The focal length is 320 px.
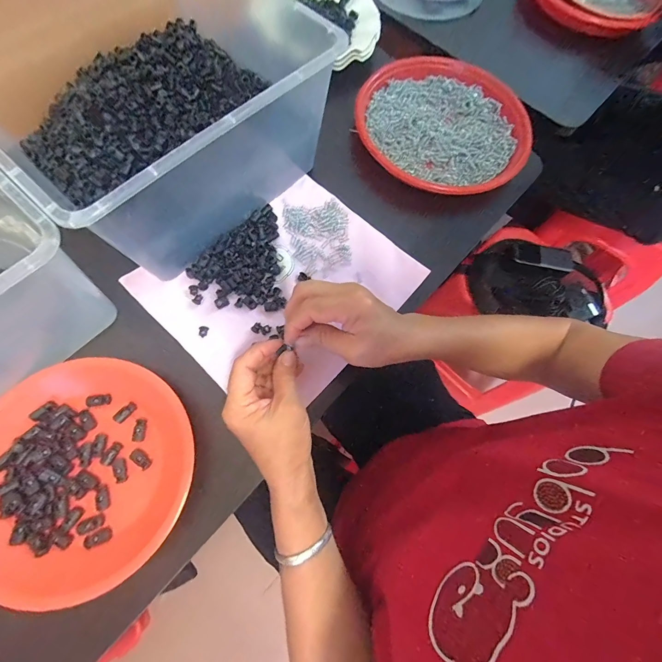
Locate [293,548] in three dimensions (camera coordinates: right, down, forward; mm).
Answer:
(-32, 184, 274)

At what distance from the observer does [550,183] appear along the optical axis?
2.446 ft

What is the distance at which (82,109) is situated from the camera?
34.7 centimetres

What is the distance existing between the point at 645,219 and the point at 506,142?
1.812 feet

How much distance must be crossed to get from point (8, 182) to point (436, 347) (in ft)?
1.200

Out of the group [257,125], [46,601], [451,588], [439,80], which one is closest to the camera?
[451,588]

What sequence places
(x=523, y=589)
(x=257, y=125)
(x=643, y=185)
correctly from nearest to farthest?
(x=523, y=589)
(x=257, y=125)
(x=643, y=185)

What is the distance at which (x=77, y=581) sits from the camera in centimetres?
26.1

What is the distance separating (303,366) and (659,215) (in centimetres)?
90.6

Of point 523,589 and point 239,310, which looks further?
point 239,310

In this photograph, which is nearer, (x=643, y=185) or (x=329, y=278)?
(x=329, y=278)

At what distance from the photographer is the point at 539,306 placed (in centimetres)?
66.6

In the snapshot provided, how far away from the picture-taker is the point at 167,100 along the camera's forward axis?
39.1cm

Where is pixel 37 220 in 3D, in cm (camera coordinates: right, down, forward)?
(-20.6, -7.8, 22.7)

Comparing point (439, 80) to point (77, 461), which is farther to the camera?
point (439, 80)

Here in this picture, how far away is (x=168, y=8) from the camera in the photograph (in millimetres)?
408

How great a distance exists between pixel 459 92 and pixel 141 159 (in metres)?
0.452

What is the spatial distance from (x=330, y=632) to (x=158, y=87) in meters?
0.600

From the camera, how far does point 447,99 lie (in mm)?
479

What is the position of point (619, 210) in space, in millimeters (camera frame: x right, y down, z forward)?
(663, -277, 744)

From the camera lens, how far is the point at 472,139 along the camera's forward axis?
17.63 inches

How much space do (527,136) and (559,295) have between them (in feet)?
1.156

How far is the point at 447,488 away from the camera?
0.312 metres
